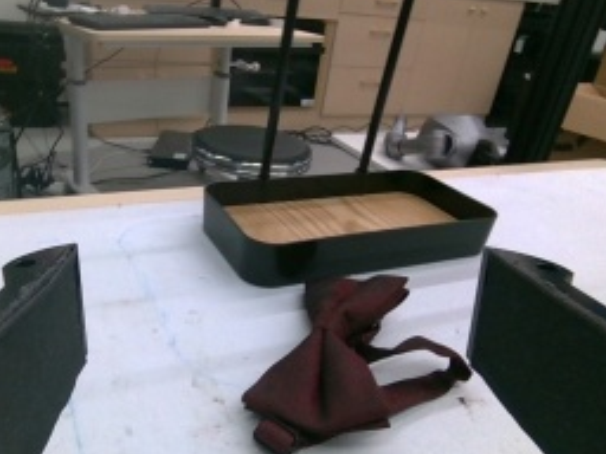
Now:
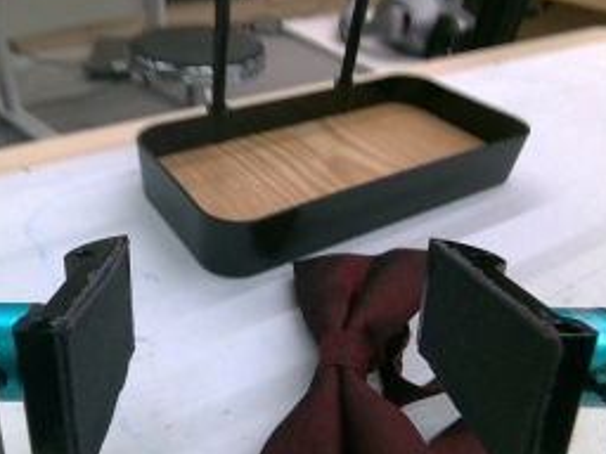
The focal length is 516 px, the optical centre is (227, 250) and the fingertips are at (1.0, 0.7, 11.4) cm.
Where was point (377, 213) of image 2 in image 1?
[371, 259]
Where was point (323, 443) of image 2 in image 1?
[306, 366]
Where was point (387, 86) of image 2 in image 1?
[394, 177]
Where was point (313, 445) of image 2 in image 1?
[300, 367]
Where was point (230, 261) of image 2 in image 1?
[260, 274]
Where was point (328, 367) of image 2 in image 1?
[316, 329]
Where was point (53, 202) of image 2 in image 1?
[137, 227]
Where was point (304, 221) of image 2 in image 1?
[315, 252]
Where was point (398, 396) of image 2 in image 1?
[366, 353]
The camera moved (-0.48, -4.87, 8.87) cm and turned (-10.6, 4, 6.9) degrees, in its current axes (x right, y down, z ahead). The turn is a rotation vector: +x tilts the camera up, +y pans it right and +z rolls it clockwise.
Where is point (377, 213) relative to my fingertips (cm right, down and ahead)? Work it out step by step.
Same point in image 1: (371, 259)
Lens distortion: small
Corrected for the turn = (371, 259) rotated by (10.6, -4, -6.9) degrees = (329, 148)
Shift in y = 148 - 213 = -65 px
Pixels from centre = 148 - 250 = -102 px
Depth = (focal length * move down - pixels from centre * move ahead) / shift = (516 * (-4.87) - (-102) * 8.87) / (-65) = (-2512.92 - (-904.74)) / (-65) = -1608.18 / (-65) = 24.7 cm
Right of the camera = (x - centre x) * depth / focal length = (377 - 227) * 24.7 / 516 = 7.2 cm
Down from the camera = (y - centre y) * depth / focal length = (213 - 250) * 24.7 / 516 = -1.8 cm
Offset = (right, down, depth) - fingertips = (7.2, -1.8, 24.7) - (1.0, 0.7, 11.4) = (6.2, -2.5, 13.3) cm
Between the fingers? no
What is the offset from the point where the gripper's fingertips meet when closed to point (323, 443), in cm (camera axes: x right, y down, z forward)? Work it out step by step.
Same point in image 1: (306, 366)
Lens distortion: small
Corrected for the turn = (306, 366) rotated by (10.6, -4, -6.9) degrees = (275, 260)
Shift in y = 260 - 443 = -183 px
Pixels from centre = 260 - 250 = 10 px
Depth = (focal length * move down - pixels from centre * move ahead) / shift = (516 * (-4.87) - 10 * 8.87) / (-183) = (-2512.92 - 88.7) / (-183) = -2601.62 / (-183) = 14.2 cm
Right of the camera = (x - centre x) * depth / focal length = (323 - 227) * 14.2 / 516 = 2.6 cm
Down from the camera = (y - centre y) * depth / focal length = (443 - 250) * 14.2 / 516 = 5.3 cm
Offset = (right, down, depth) - fingertips = (2.6, 5.3, 14.2) - (1.0, 0.7, 11.4) = (1.6, 4.6, 2.8) cm
Between the fingers? no
